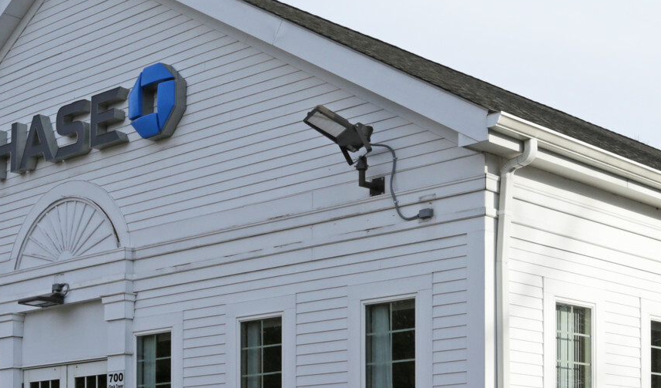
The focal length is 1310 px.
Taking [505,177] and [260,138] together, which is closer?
[505,177]

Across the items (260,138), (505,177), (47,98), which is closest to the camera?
(505,177)

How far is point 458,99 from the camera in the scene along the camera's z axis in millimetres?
11902

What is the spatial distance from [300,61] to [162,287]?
3220 millimetres

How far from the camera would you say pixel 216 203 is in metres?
14.9

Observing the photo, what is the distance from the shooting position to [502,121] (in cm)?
1158

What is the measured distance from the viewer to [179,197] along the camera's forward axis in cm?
1535

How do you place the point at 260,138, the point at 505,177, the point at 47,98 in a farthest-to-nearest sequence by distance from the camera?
the point at 47,98
the point at 260,138
the point at 505,177

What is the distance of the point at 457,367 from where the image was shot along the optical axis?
12.0 meters

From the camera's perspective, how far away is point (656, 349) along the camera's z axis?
46.6 feet

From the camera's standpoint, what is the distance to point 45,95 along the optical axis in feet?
58.1

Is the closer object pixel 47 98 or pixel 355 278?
pixel 355 278

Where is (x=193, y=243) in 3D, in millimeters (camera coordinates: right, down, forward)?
(-1544, 565, 14990)

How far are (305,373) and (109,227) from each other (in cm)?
400

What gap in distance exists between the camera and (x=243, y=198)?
14545mm

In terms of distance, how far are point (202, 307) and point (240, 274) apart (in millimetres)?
722

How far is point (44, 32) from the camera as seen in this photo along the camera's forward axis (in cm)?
1782

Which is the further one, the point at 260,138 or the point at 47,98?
the point at 47,98

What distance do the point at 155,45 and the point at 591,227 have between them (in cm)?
589

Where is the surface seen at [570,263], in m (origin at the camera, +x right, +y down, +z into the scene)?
(2.40, 0.69, 12.94)

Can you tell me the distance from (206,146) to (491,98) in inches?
139

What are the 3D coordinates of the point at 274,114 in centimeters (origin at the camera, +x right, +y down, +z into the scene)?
(-60, -86, 1437)

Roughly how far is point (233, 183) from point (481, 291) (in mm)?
3900
